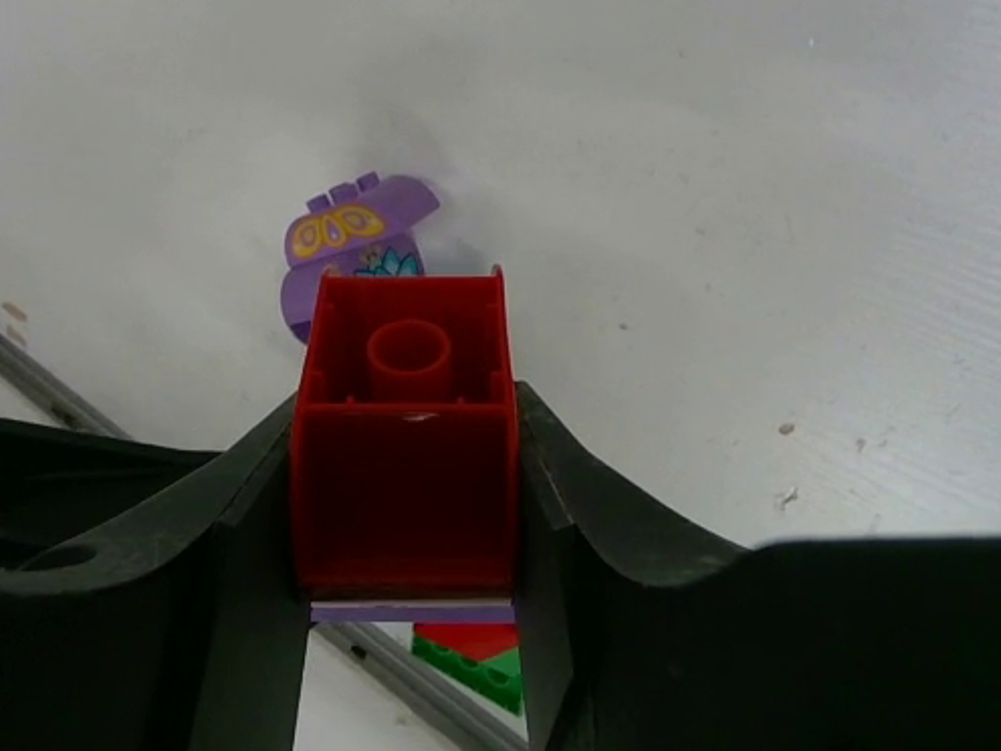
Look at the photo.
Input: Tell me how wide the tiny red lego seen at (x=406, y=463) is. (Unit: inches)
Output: I'd estimate 1.2 in.
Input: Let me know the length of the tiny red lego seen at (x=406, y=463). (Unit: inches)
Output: It's 2.1 in long.
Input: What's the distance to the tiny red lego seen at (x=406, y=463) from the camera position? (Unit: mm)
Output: Looks like 115 mm.
